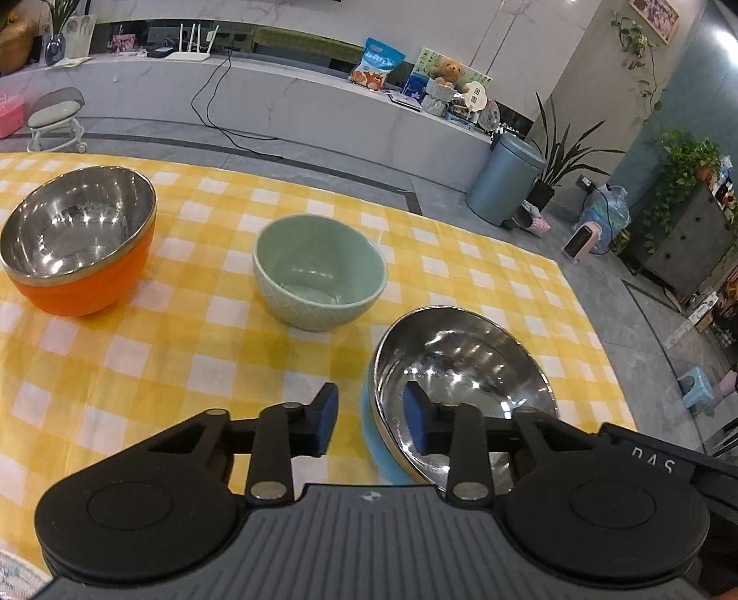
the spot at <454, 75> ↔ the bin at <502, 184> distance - 577mm
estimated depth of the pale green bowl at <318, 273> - 275mm
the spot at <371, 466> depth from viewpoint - 199mm
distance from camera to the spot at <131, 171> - 196mm
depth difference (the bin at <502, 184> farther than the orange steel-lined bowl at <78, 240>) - 1161mm
